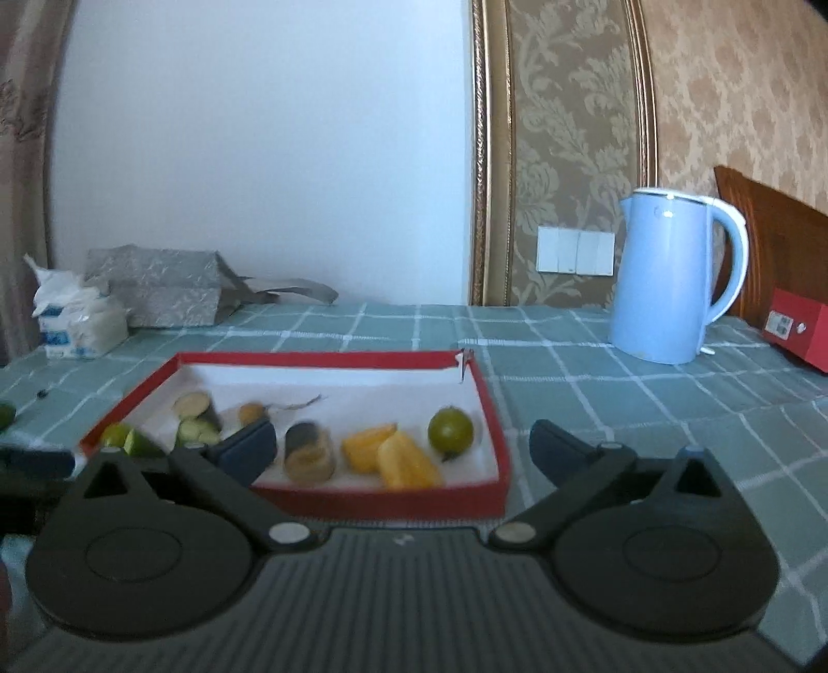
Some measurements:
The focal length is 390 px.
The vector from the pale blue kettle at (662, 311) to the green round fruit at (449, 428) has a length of 36.3 cm.
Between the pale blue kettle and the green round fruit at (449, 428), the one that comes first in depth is the green round fruit.
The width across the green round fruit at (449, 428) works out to 3.5 cm.
